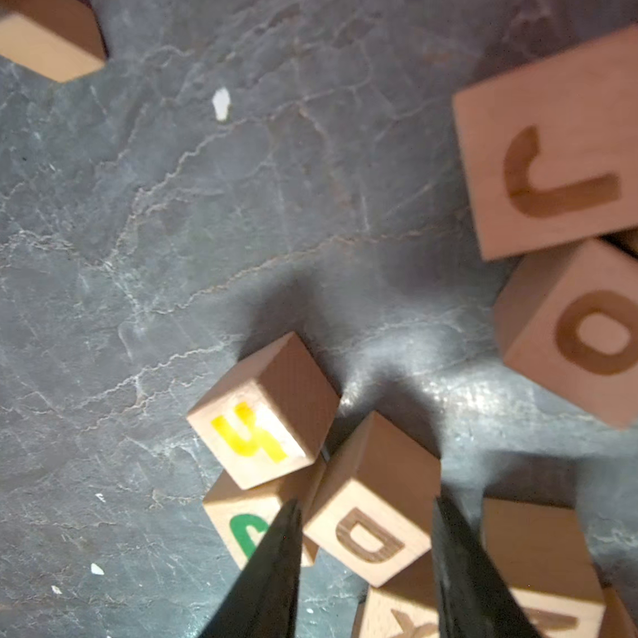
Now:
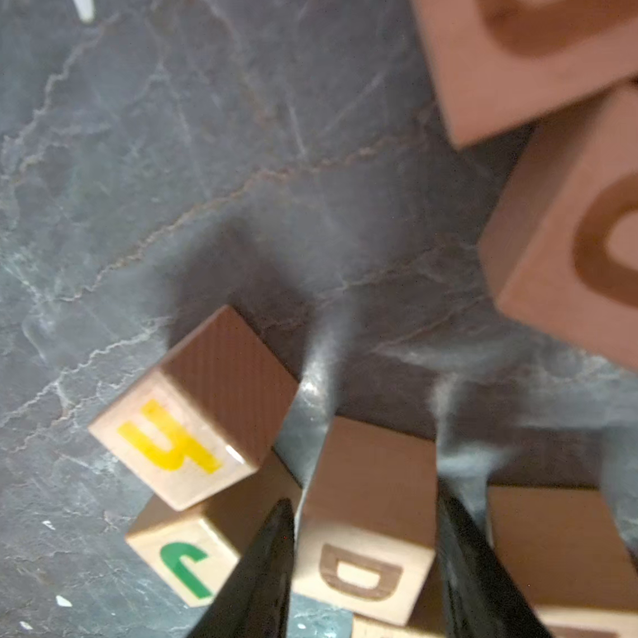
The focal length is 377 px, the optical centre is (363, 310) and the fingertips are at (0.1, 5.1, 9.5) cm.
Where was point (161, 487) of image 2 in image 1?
[234, 470]
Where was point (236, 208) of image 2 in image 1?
[310, 261]
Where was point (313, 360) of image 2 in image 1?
[353, 380]
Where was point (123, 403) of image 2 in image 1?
[219, 401]
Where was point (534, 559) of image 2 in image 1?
[514, 556]
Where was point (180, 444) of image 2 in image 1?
[258, 437]
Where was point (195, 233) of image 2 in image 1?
[275, 275]
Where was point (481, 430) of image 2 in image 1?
[482, 450]
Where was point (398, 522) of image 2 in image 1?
[405, 501]
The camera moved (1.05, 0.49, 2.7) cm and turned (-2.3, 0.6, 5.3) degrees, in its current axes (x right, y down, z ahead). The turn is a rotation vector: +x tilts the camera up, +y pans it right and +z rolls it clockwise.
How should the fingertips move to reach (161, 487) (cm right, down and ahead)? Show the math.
Same point in image 1: (234, 470)
Lens distortion: small
Without the rotation = (234, 470) rotated by (2.3, -0.6, -5.3) degrees = (246, 464)
Shift in x = 246 - 161 = 85 px
Pixels from centre = 246 - 363 = -117 px
Depth = (focal length * move right - pixels from centre * move ahead) / shift = (377 * 1.05 - (-117) * 2.7) / 85 = (395.85 - (-315.9)) / 85 = 711.75 / 85 = 8.4 cm
Right of the camera: about -4.5 cm
Down from the camera: about 3.7 cm
Offset = (right, down, depth) - fingertips = (-4.5, 3.7, 8.4) - (0.1, 5.1, 9.5) = (-4.6, -1.4, -1.1) cm
Between the fingers? maybe
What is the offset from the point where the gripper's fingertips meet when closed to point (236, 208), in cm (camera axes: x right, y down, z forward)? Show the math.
Same point in image 1: (310, 261)
Lens distortion: small
Without the rotation = (310, 261) rotated by (2.3, -0.6, -5.3) degrees = (301, 251)
Shift in x = 301 - 236 = 65 px
Pixels from centre = 301 - 363 = -62 px
Depth = (focal length * move right - pixels from centre * move ahead) / shift = (377 * 1.05 - (-62) * 2.7) / 65 = (395.85 - (-167.4)) / 65 = 563.25 / 65 = 8.7 cm
Right of the camera = (x - centre x) * depth / focal length = (236 - 363) * 8.7 / 377 = -2.9 cm
Down from the camera = (y - centre y) * depth / focal length = (208 - 310) * 8.7 / 377 = -2.4 cm
Offset = (right, down, depth) - fingertips = (-2.9, -2.4, 8.7) - (0.1, 5.1, 9.5) = (-3.0, -7.5, -0.8) cm
Between the fingers? no
